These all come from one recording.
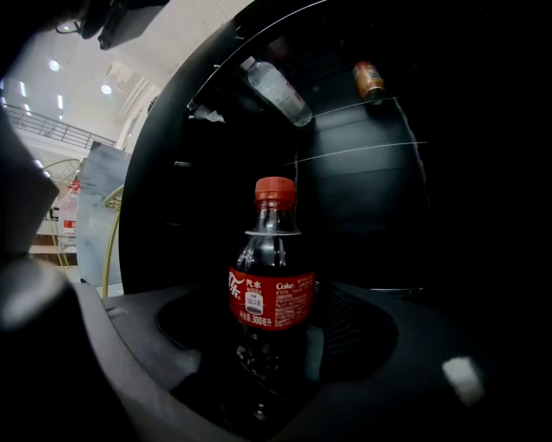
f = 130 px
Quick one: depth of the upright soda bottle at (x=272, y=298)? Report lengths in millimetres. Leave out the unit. 60
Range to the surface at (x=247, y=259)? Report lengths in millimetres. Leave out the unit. 67
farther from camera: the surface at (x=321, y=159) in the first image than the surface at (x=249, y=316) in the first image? Yes.
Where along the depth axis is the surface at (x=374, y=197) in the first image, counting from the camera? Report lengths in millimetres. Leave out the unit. 214
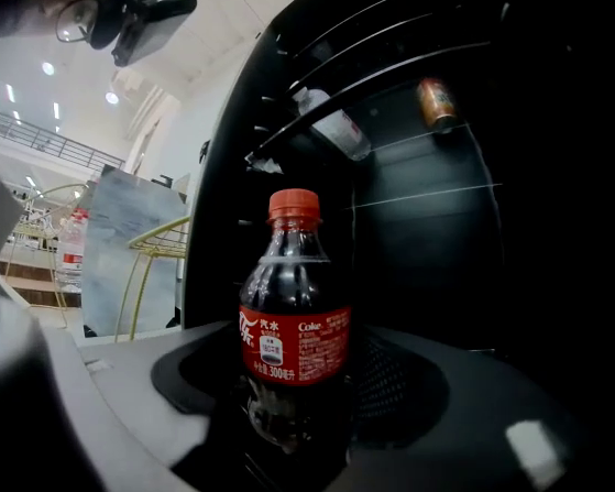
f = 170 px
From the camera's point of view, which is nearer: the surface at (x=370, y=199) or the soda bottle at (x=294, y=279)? soda bottle at (x=294, y=279)
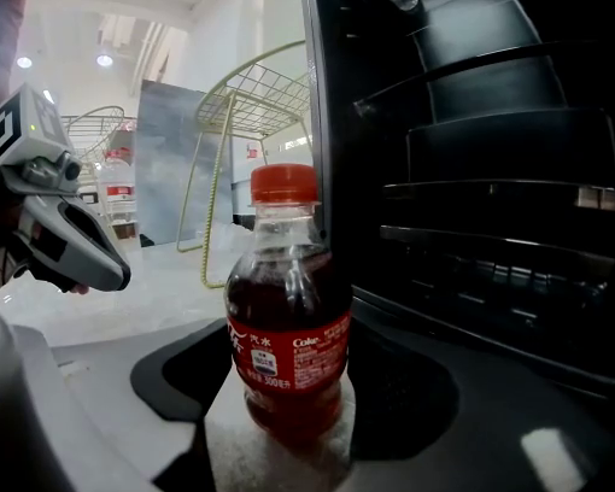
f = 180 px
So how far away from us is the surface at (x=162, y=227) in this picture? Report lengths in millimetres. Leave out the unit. 696
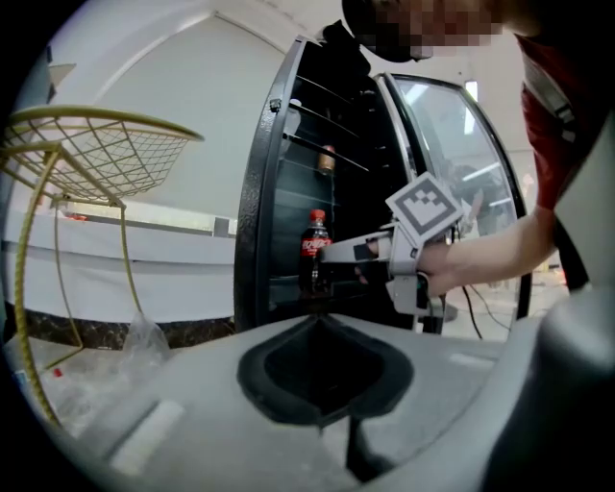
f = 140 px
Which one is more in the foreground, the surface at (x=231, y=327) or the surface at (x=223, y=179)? surface at (x=231, y=327)
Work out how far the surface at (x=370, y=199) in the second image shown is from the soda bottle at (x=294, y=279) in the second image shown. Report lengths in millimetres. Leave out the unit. 331
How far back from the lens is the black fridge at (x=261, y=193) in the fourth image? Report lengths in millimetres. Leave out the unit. 144
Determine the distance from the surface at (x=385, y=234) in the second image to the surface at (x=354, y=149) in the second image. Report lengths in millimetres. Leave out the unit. 200
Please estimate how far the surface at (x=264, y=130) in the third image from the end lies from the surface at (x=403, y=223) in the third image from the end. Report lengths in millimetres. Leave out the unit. 290
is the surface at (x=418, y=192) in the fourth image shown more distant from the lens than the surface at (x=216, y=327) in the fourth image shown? No.
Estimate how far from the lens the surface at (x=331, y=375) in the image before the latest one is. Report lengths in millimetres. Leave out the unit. 72
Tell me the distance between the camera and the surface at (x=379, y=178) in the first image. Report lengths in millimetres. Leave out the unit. 209
